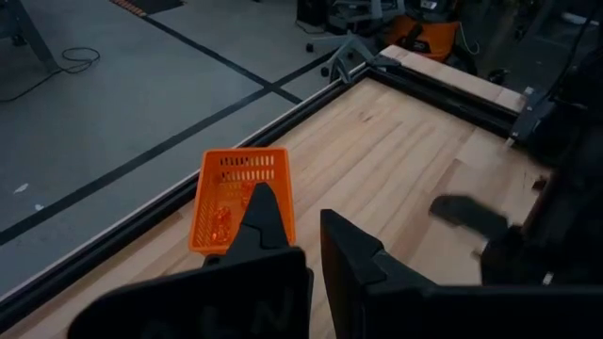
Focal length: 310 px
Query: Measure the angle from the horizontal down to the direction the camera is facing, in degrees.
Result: 47
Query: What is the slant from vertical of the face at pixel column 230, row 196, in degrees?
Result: 82
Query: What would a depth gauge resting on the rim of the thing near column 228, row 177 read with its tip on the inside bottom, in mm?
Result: 55
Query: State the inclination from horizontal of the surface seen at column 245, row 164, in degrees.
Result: 81
